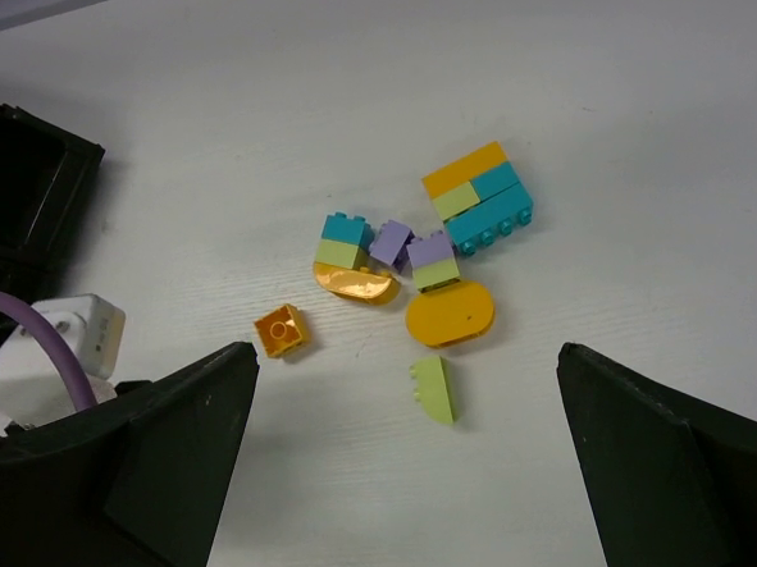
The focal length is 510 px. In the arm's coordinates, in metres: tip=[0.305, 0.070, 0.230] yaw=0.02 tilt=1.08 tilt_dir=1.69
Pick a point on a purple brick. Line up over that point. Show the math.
Purple brick: pixel (387, 250)
Where the gripper would land: (468, 379)
Offset right in the picture ~ -0.055 m
Offset up in the picture ~ 0.093 m
Picture right, in the arm's axes = (cos(yaw), sin(yaw)) = (cos(0.02), sin(0.02)) = (1.000, 0.020)
Picture up, in the arm's axes = (-sin(yaw), cos(yaw)) = (-0.020, 1.000)
Move = offset right * picture right + offset up * picture up = -0.055 * (1.000, 0.020) + 0.093 * (-0.020, 1.000) = (-0.057, 0.092) m
New position = tip + move = (0.305, 0.070) + (-0.057, 0.092) = (0.248, 0.162) m
Length of the move = sqrt((-0.057)**2 + 0.092**2) = 0.108 m
Already lined up (within 0.02 m)? 0.108 >= 0.02, so no
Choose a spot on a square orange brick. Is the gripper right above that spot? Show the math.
Square orange brick: pixel (282, 330)
Where the gripper would land: (468, 379)
Offset right in the picture ~ -0.143 m
Offset up in the picture ~ 0.038 m
Picture right, in the arm's axes = (cos(yaw), sin(yaw)) = (cos(0.02), sin(0.02)) = (1.000, 0.020)
Picture up, in the arm's axes = (-sin(yaw), cos(yaw)) = (-0.020, 1.000)
Move = offset right * picture right + offset up * picture up = -0.143 * (1.000, 0.020) + 0.038 * (-0.020, 1.000) = (-0.144, 0.035) m
New position = tip + move = (0.305, 0.070) + (-0.144, 0.035) = (0.161, 0.105) m
Length of the move = sqrt((-0.144)**2 + 0.035**2) = 0.148 m
Lined up (within 0.02 m)? 0.148 >= 0.02, so no
